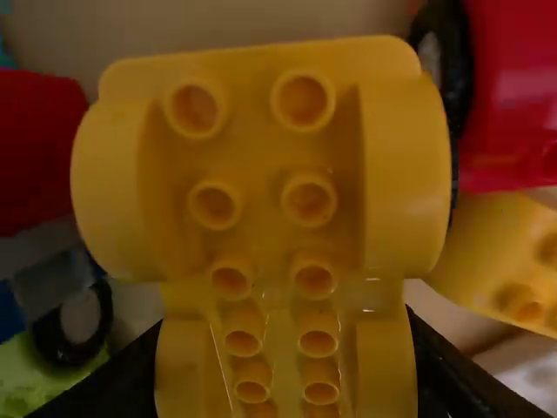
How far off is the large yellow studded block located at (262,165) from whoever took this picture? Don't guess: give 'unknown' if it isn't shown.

The large yellow studded block located at (262,165) appears at a camera distance of 2.2 inches.

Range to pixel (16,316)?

The range from the camera to pixel (16,316) is 2.7 inches.

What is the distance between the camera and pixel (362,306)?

Along the camera's viewing axis, pixel (362,306) is 2.7 inches out.

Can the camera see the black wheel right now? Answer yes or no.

yes

